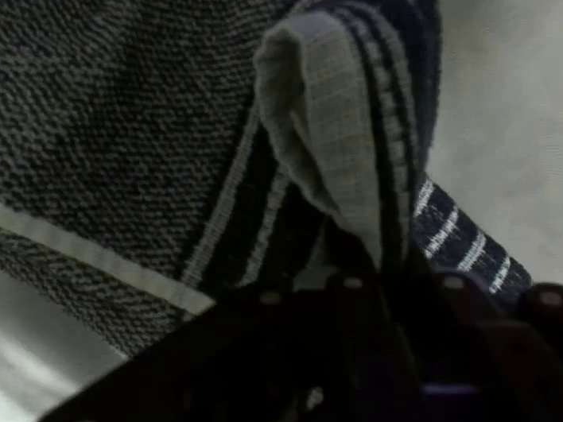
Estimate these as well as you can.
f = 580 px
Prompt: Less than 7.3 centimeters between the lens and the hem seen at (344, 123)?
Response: no

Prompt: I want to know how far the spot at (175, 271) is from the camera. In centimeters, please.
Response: The spot at (175, 271) sits about 17.5 centimeters away.

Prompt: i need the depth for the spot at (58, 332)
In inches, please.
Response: About 9.6 inches from the camera.

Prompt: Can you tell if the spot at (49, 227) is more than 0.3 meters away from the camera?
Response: no

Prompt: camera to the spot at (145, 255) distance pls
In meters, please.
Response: 0.174 meters from the camera.

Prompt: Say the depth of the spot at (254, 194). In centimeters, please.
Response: I'd estimate 17.8 centimeters.

